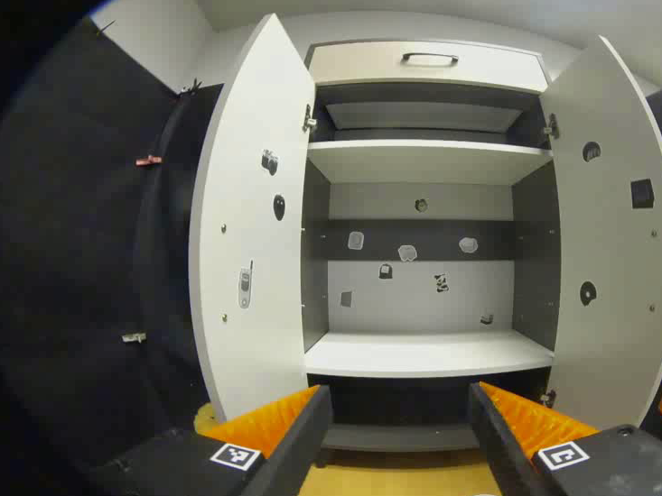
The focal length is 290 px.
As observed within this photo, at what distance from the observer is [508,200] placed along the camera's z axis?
0.65m

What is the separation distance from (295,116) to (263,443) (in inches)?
18.92

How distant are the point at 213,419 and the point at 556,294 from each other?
31.51 inches

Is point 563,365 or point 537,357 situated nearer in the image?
point 563,365

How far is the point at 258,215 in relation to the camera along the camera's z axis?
0.35 m

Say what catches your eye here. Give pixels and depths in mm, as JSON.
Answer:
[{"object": "shoe cabinet", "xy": [425, 160], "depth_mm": 548}, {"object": "drawer", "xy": [427, 65], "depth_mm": 459}]

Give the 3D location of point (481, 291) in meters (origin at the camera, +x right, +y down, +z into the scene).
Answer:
(0.381, 0.129, 0.655)

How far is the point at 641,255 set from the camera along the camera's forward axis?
0.575 feet

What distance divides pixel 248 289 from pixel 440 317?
531 mm

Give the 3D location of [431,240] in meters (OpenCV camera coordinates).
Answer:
(0.251, -0.023, 0.696)

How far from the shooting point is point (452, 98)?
0.51 metres

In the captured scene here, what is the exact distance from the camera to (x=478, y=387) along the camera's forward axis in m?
0.12

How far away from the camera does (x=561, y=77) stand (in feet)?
0.97

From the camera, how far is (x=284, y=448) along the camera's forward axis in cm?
8.2

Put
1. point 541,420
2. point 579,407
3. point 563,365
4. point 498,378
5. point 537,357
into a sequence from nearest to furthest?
point 541,420
point 579,407
point 563,365
point 537,357
point 498,378

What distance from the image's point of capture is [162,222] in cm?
96.2

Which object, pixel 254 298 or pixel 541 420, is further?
pixel 254 298

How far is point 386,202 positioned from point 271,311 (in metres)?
0.47
